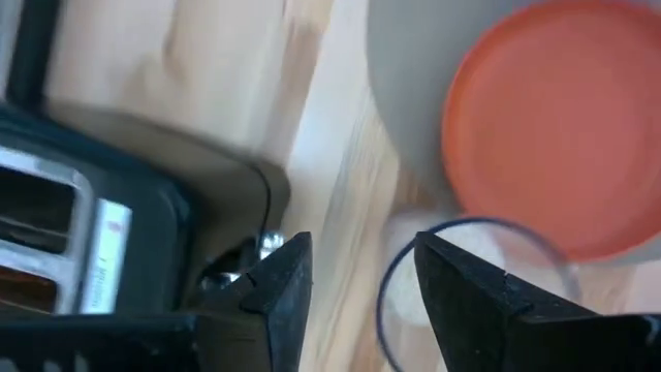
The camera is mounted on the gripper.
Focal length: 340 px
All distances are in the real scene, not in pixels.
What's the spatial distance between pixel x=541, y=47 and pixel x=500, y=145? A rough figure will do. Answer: 0.08 m
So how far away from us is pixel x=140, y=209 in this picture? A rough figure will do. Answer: 0.14 m
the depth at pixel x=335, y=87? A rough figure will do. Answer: 0.29 m
